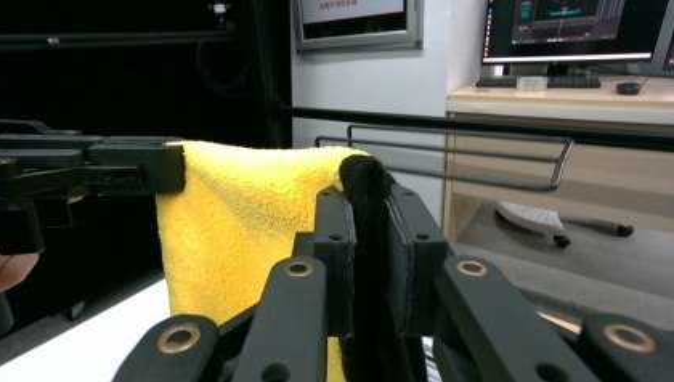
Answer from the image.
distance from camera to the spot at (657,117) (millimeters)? 1012 millimeters
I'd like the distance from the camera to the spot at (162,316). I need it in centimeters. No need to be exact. 49 centimeters
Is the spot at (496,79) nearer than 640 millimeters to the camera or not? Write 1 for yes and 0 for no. 0
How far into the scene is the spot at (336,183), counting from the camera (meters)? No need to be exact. 0.11 meters
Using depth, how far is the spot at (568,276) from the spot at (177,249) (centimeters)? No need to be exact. 167 centimeters
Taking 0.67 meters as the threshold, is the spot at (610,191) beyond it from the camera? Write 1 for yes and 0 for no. 1
